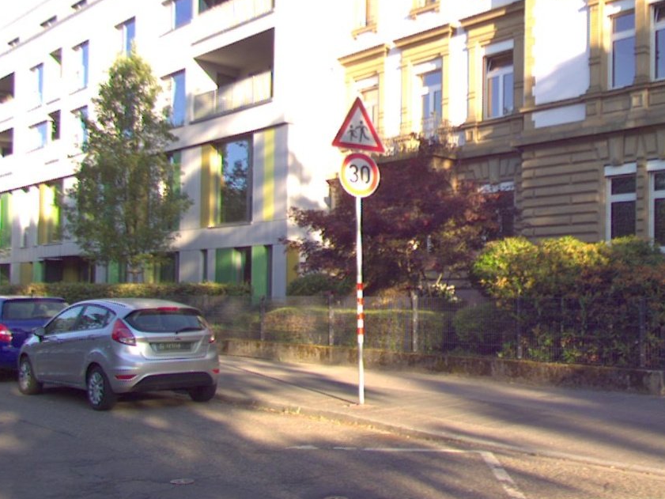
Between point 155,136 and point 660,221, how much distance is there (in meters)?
21.1

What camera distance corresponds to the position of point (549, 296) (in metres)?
12.9

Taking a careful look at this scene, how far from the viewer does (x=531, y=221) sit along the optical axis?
63.8ft

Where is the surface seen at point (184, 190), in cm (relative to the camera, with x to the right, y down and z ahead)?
(-529, -209, 3058)

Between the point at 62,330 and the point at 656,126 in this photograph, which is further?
the point at 656,126

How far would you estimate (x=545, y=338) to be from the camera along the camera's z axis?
41.1 ft

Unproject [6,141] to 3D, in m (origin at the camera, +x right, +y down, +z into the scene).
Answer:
(-17.94, -5.87, 48.21)

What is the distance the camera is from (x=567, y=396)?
37.3 ft

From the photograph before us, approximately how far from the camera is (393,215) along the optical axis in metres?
15.1

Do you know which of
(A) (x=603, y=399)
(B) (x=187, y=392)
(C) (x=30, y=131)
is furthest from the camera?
(C) (x=30, y=131)

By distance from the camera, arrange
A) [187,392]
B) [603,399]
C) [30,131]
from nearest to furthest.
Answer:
[603,399] → [187,392] → [30,131]

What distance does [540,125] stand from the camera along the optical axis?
19393 mm

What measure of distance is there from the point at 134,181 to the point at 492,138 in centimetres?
1287

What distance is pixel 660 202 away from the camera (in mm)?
17336

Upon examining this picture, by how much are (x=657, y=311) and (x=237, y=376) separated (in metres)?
7.57

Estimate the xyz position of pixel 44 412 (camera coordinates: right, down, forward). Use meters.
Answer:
(-3.66, 2.06, 10.92)

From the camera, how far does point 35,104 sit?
4259 centimetres

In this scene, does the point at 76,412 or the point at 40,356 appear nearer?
the point at 76,412

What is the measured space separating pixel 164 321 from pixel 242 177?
20.4 m

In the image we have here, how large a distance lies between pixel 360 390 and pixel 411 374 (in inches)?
98.6

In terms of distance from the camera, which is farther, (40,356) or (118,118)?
(118,118)

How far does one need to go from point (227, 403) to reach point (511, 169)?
11.6 meters

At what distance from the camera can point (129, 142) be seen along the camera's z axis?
1091 inches
